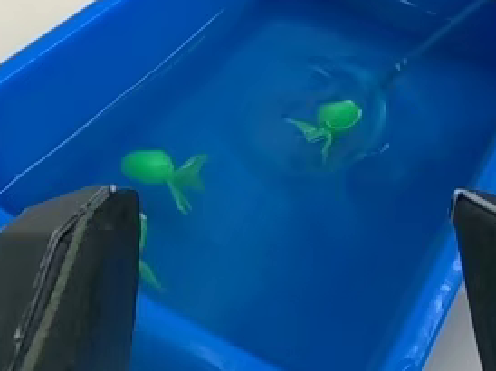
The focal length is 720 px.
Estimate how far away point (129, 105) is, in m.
0.327
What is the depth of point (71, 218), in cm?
7.7
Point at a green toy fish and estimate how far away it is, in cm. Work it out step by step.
Pixel: (151, 167)
Opposite edges: (141, 150), (202, 189)
Apparent span = sqrt((202 - 141)^2 + (189 - 150)^2) = 72 px
True span ≈ 3.1 cm
Depth = focal length * true span / apparent span = 720 * 3.1 / 72 = 31.0 cm
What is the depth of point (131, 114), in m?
0.326
